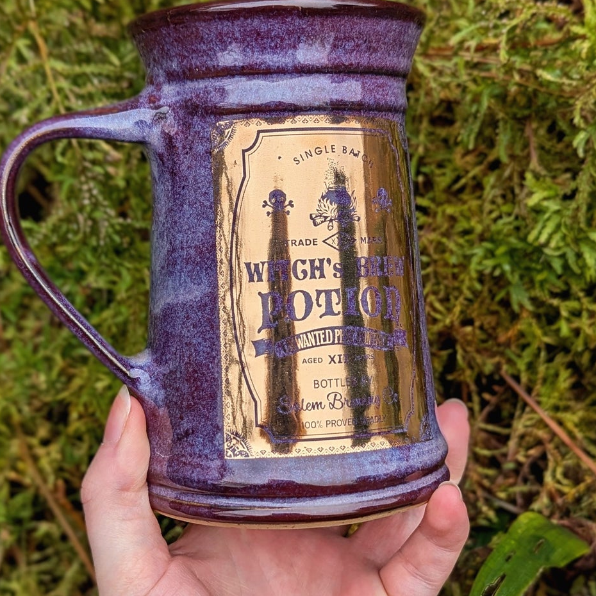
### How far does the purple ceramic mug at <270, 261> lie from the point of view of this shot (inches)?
14.8 in

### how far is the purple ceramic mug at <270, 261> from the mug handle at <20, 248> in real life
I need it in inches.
3.1 in

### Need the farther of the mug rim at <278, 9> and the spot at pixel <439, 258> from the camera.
the spot at pixel <439, 258>

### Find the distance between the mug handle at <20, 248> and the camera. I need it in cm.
40.4 cm

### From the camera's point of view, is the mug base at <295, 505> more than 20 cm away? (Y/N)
Y

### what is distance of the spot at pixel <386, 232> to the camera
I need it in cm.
38.8 cm

